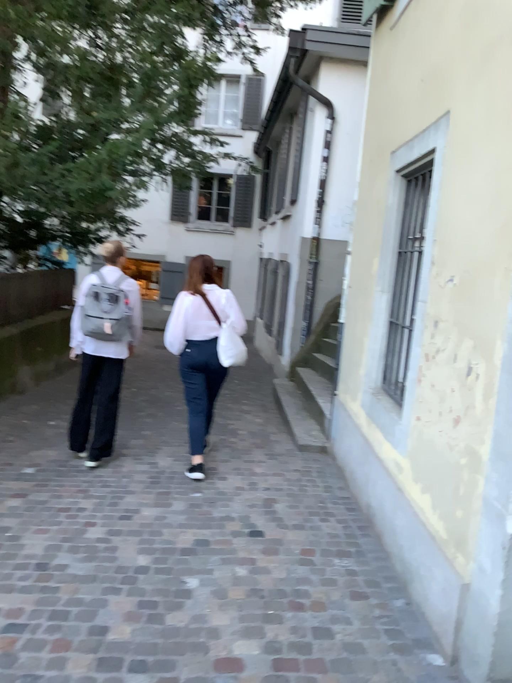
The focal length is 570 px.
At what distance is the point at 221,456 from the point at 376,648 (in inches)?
98.8

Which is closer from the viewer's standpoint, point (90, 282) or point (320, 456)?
point (90, 282)

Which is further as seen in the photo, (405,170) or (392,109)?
(392,109)

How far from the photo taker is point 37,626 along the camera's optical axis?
2.33 metres

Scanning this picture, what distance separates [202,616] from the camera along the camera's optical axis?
2.44 metres

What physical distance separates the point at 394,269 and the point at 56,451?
9.80ft

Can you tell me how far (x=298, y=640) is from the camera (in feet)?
7.58

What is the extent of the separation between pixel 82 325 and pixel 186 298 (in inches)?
31.2

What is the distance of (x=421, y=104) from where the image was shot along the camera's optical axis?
3049 millimetres

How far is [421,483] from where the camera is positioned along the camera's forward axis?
2.67m

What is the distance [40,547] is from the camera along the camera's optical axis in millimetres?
2998

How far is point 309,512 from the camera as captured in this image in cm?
359

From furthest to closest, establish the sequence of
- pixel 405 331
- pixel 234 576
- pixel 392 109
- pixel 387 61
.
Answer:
pixel 387 61, pixel 392 109, pixel 405 331, pixel 234 576

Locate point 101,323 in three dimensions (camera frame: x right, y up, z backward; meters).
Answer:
(-1.12, 0.08, -4.15)

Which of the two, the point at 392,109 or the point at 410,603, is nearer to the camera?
the point at 410,603

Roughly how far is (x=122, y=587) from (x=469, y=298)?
2011 mm

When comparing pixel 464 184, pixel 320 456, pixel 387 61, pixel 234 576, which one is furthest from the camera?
pixel 320 456

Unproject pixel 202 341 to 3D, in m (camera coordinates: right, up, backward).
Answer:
(-0.39, -0.06, -4.22)

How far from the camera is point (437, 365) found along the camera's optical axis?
8.27 ft

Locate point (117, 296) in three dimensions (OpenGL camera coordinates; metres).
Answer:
(-1.03, 0.28, -4.26)

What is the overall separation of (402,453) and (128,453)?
97.9 inches

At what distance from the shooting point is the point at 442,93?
2701 mm

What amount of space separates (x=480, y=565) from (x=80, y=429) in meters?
3.19
